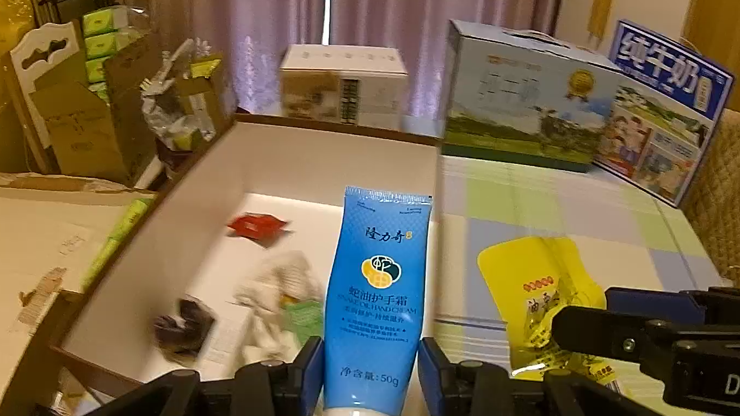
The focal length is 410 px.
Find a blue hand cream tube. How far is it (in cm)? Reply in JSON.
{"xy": [373, 315], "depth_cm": 15.7}
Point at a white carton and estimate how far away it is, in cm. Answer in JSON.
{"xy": [349, 85], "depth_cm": 54.7}
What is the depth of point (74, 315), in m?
0.22
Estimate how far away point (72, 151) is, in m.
0.92
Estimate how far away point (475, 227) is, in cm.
51.2
